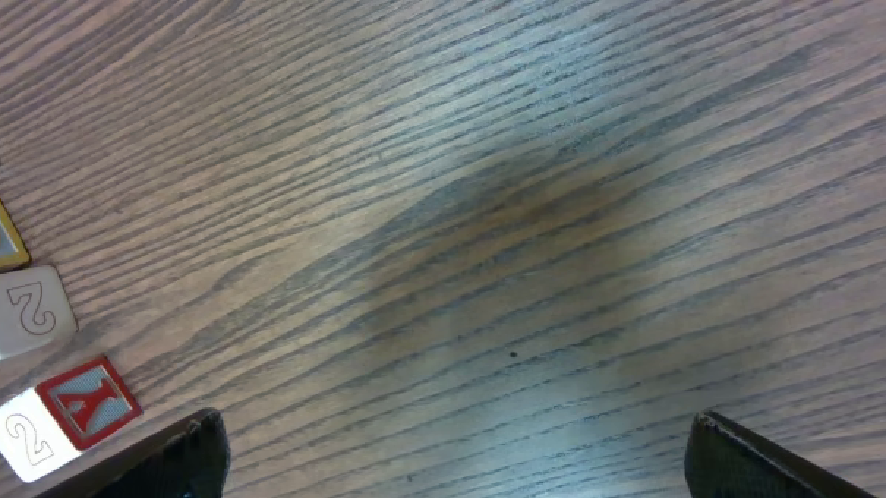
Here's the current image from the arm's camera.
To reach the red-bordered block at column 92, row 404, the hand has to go left.
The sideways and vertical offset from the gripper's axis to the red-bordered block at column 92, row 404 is 140 mm left and 55 mm down.
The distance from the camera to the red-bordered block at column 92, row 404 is 182 mm.
